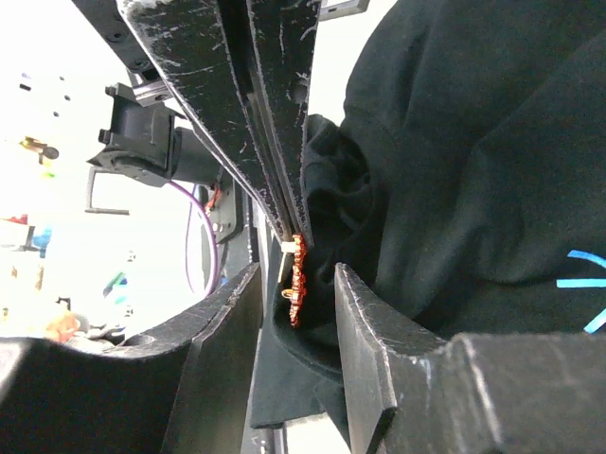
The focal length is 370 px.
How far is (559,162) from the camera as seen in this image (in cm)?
14.2

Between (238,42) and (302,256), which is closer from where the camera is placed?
(238,42)

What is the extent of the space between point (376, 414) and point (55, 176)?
7.971 ft

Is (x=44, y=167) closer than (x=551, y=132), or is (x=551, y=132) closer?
(x=551, y=132)

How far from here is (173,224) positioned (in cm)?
60.9

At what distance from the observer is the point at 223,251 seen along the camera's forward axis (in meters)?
0.437

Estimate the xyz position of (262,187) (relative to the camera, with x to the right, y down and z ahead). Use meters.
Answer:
(-0.019, -0.014, 0.145)

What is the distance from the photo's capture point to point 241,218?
0.414 m

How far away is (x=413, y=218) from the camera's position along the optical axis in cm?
16.4

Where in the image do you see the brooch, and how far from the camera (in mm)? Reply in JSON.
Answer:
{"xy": [294, 284], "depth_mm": 155}

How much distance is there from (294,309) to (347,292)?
4.9 cm

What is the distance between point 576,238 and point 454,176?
5.4cm

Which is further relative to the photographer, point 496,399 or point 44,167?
point 44,167

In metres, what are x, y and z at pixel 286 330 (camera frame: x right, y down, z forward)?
(-0.010, 0.043, 0.153)

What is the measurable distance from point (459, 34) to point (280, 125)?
11.9 centimetres

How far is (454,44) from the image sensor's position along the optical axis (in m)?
0.187

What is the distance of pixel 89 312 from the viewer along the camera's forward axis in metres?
0.924

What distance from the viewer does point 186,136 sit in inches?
16.33
